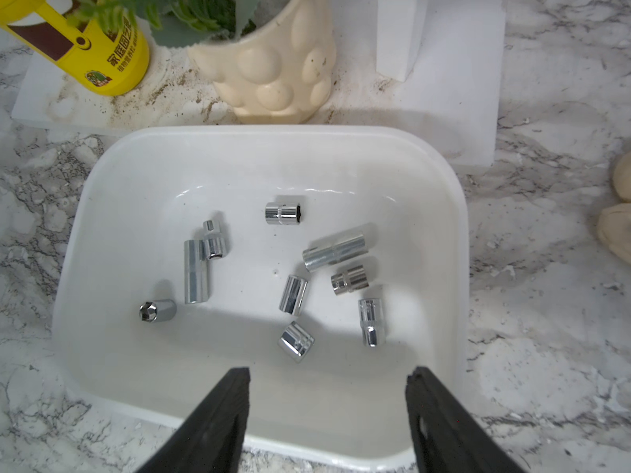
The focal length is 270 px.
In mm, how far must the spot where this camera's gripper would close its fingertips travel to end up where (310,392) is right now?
108

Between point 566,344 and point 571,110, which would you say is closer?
point 566,344

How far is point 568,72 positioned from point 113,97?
1.295 feet

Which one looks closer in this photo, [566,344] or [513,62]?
[566,344]

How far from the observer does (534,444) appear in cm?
16.6

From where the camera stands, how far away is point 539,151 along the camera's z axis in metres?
0.19

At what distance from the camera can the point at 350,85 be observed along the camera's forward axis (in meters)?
0.21

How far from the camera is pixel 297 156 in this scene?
0.18 meters

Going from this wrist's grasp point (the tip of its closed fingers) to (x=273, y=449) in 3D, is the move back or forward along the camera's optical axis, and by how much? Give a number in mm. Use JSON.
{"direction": "forward", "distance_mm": 40}

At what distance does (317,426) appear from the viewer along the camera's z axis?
5.96 inches

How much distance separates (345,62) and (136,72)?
192 millimetres

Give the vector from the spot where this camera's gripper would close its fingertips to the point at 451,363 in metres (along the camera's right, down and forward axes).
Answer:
(0.063, 0.007, 0.032)

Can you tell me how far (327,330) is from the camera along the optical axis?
0.650ft

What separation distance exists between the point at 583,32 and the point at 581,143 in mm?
86

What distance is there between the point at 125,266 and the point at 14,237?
0.566 feet

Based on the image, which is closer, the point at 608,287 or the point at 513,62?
the point at 608,287

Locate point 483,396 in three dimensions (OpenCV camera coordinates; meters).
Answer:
(0.112, 0.100, 0.175)

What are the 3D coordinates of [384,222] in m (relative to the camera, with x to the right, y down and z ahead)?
(0.053, -0.010, 0.201)

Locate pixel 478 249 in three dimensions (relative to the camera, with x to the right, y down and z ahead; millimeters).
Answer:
(118, 9, 190)

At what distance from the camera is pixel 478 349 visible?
18.0cm

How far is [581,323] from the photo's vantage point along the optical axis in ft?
0.56

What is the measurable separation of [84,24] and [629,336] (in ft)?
1.41

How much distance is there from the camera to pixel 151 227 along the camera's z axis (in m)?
0.23

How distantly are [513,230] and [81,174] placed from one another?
0.39 m

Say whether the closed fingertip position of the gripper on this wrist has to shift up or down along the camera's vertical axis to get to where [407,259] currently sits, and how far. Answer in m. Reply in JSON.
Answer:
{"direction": "up", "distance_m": 0.034}
